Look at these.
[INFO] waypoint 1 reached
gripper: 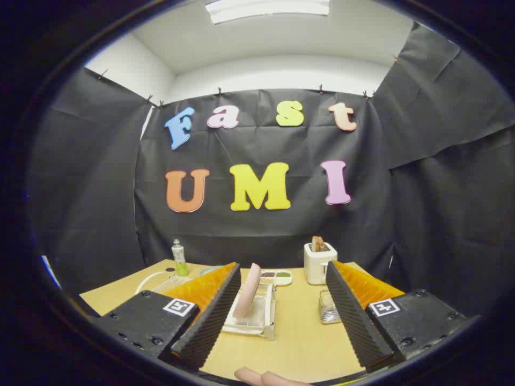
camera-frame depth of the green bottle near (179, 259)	0.709 m
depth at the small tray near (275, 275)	0.716 m
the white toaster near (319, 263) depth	0.600 m
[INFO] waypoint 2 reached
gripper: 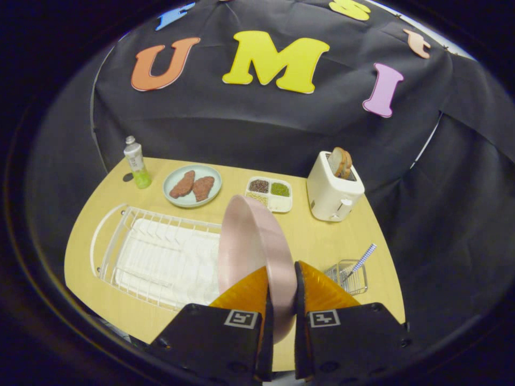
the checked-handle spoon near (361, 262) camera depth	0.306 m
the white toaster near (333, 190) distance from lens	0.453 m
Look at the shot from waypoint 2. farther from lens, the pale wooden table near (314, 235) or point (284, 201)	point (284, 201)
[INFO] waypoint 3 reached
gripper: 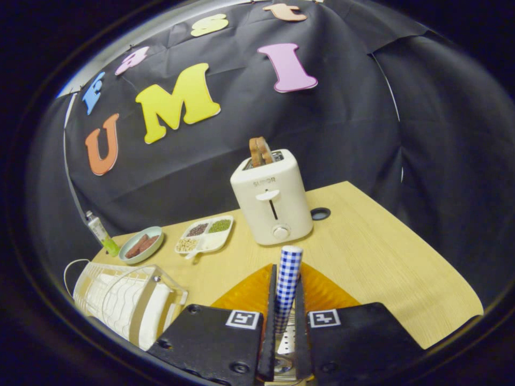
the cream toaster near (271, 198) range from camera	0.276 m
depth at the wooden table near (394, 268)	0.170 m
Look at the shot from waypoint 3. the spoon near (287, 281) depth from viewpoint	0.096 m
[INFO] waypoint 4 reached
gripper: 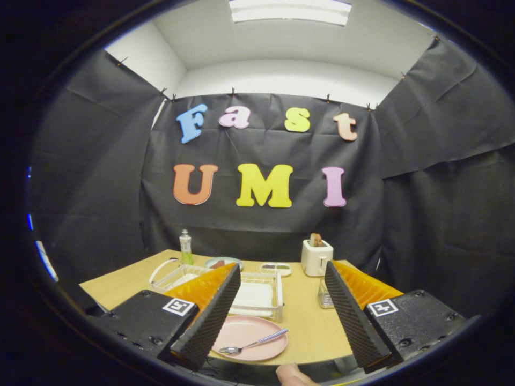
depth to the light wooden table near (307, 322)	0.330 m
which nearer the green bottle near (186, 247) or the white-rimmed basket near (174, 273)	the white-rimmed basket
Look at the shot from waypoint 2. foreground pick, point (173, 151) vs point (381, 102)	point (381, 102)
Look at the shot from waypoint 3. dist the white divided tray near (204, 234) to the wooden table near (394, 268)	0.434 m
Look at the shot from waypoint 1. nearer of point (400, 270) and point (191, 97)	point (400, 270)
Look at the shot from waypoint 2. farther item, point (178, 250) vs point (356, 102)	point (356, 102)
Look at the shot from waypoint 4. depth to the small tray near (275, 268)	0.778 m
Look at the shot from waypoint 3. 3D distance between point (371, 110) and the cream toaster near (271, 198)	0.597 m
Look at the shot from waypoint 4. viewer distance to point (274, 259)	1.024 m
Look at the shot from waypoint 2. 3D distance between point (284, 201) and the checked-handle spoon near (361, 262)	0.345 m
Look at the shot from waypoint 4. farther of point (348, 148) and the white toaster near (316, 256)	point (348, 148)
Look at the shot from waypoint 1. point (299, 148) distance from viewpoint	1.047 m
